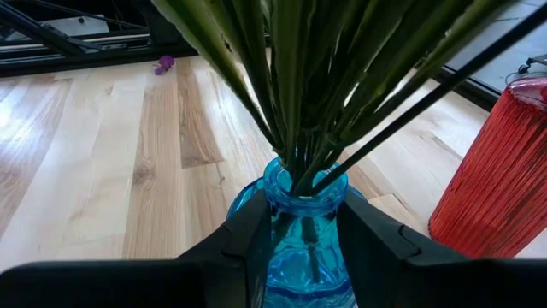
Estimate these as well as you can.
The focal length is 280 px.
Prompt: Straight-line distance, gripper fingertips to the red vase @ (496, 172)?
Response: around 11.3 cm

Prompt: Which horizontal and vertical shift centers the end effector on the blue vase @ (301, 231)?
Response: left by 0.2 cm, down by 0.3 cm

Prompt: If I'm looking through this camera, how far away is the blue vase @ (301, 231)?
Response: around 9.6 cm

